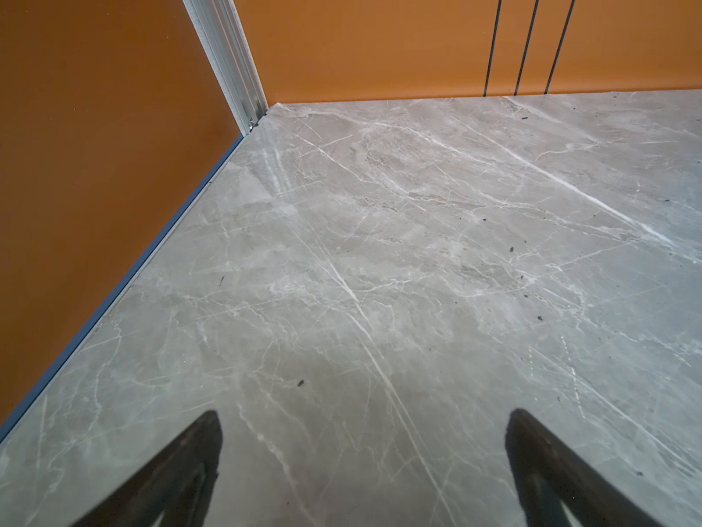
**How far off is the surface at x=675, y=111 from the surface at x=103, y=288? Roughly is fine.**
23in

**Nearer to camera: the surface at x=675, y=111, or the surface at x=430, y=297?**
the surface at x=430, y=297

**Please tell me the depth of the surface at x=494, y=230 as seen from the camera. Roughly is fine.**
9in

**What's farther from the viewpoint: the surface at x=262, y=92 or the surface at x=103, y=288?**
the surface at x=262, y=92

